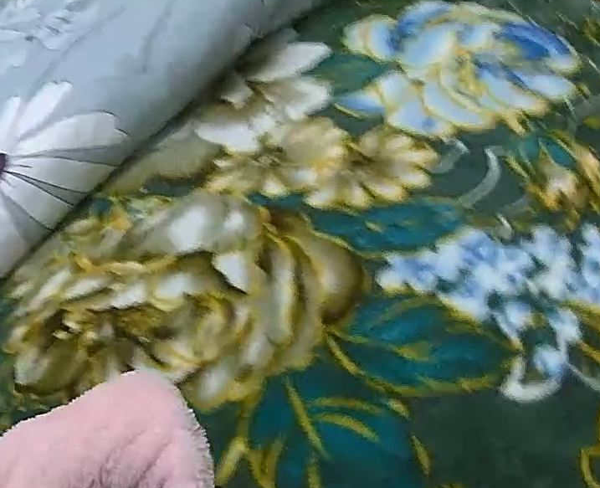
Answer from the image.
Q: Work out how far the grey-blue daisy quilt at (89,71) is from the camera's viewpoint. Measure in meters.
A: 0.373
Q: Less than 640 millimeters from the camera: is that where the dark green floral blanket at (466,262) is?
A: yes
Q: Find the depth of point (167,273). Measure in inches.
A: 11.7
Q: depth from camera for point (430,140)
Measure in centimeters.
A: 31.7
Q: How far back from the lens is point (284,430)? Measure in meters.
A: 0.217
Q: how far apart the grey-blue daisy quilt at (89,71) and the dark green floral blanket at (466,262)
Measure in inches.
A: 12.1
